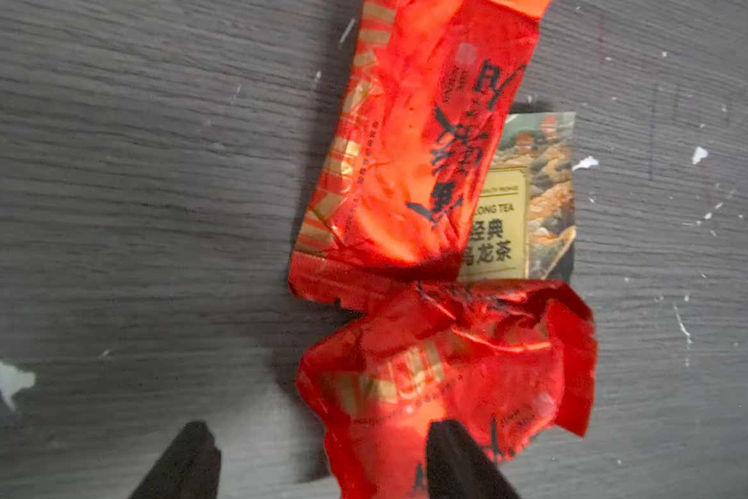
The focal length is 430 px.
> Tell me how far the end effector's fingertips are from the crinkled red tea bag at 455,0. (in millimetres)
114 mm.
